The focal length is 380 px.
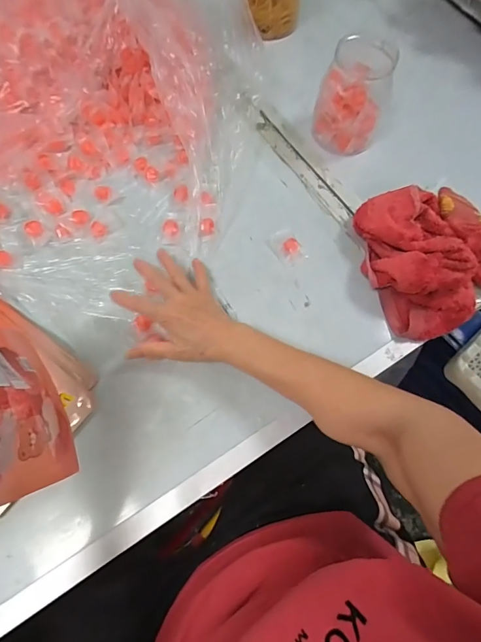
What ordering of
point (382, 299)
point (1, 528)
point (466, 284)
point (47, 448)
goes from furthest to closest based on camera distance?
point (382, 299) → point (466, 284) → point (1, 528) → point (47, 448)

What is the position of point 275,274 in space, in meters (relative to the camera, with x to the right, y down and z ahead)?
(0.048, -0.063, 0.516)

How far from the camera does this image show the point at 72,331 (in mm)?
482

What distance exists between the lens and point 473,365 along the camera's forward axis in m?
0.694

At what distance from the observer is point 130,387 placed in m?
0.459

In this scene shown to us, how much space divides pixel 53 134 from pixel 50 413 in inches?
16.24

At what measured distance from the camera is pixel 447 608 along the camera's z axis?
0.197m

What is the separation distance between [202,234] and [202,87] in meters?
0.221

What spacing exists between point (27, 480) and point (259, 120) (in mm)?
577

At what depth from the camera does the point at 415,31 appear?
707mm

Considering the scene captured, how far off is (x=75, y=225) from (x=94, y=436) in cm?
28.3

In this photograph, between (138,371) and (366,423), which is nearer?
(366,423)

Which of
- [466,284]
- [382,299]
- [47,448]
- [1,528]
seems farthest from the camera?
[382,299]

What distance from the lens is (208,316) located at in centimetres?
43.7

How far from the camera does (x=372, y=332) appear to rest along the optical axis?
18.92 inches

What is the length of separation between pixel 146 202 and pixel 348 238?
29.9cm

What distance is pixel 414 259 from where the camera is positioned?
0.456m

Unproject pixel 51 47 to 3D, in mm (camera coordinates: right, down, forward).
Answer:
(-269, -391, 540)

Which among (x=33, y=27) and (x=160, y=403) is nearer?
(x=160, y=403)

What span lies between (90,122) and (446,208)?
1.750 feet

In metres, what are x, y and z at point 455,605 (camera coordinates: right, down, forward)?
(0.112, 0.148, 0.196)

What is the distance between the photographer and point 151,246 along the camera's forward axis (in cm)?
52.2
